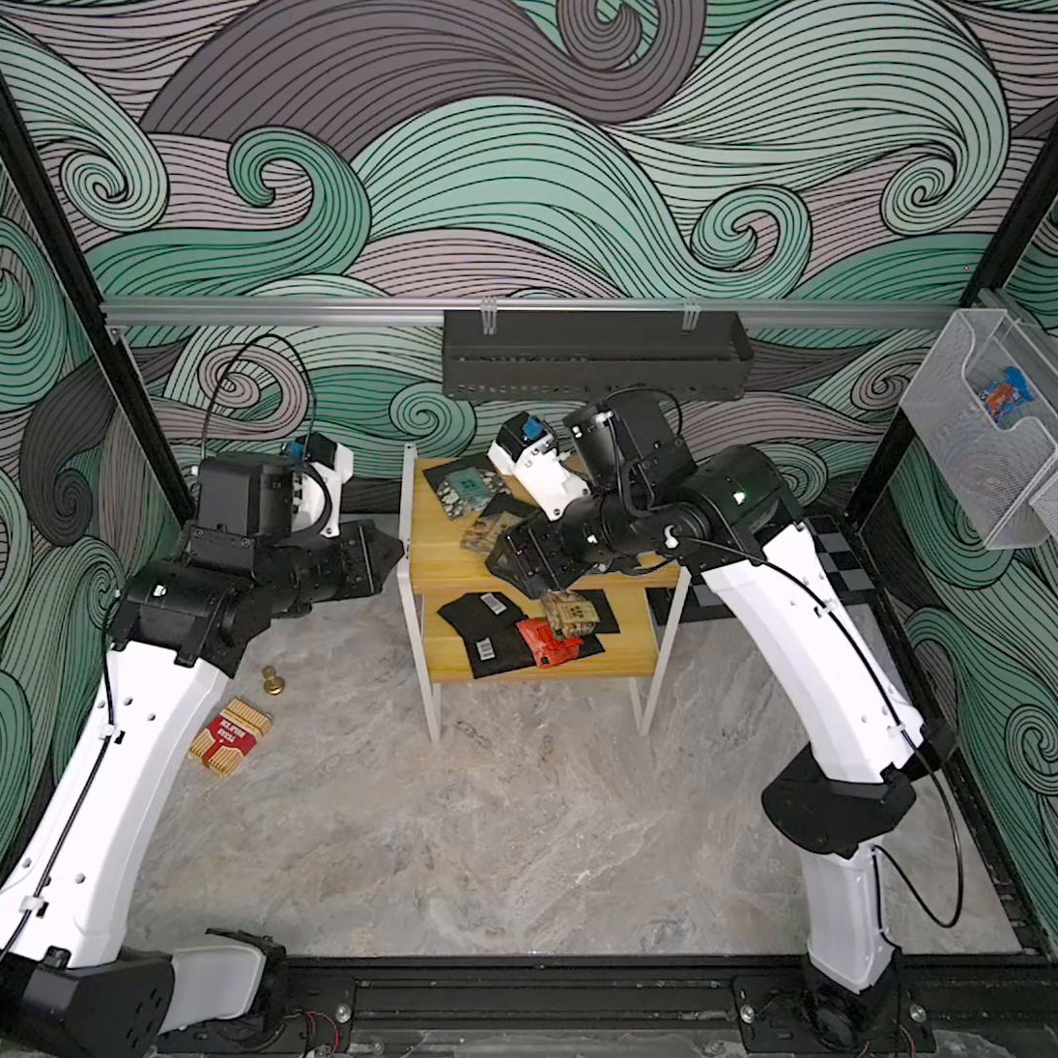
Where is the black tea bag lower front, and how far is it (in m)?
(504, 648), 0.860 m
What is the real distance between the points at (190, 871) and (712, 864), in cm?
63.4
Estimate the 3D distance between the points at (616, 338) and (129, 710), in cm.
78.9
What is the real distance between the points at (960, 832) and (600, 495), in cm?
70.6
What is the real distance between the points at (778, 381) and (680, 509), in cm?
73.1
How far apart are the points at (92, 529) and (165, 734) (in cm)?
69.0
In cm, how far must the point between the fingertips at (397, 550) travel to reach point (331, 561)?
11.8
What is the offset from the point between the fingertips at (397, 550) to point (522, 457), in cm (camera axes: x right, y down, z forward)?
12.0, -7.5, -10.6
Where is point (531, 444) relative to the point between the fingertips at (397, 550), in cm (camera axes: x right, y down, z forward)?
12.8, -8.6, -10.6
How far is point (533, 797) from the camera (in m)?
0.912
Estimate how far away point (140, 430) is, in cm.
110.5
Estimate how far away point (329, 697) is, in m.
1.007
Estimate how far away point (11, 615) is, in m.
0.823
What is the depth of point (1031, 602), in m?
0.882
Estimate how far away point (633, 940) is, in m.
0.799
